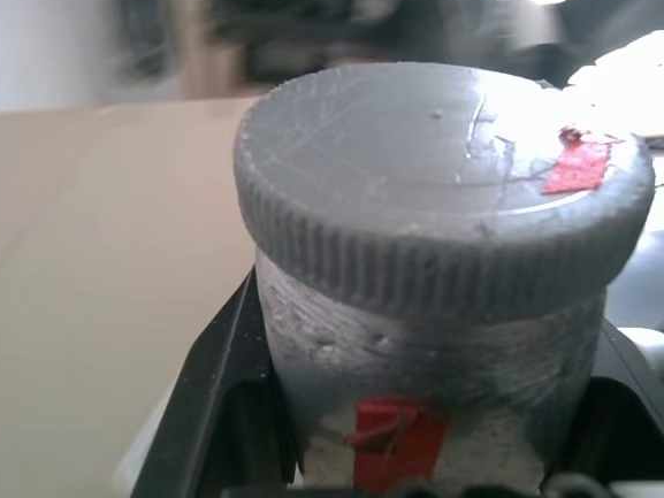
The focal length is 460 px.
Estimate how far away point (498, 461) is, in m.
0.06
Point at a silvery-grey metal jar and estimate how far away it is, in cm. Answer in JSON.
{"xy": [424, 274], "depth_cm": 5.0}
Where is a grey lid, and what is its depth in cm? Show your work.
Pixel: (390, 181)
Edges: (236, 178), (649, 204)
Apparent size = √((649 - 236)² + (204 - 178)²) = 414 px
Real size ≈ 5.0 cm
Distance = focal length × real size / apparent size = 460 × 5.0 / 414 = 5.6 cm
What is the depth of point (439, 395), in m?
0.06
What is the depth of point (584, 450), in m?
0.07
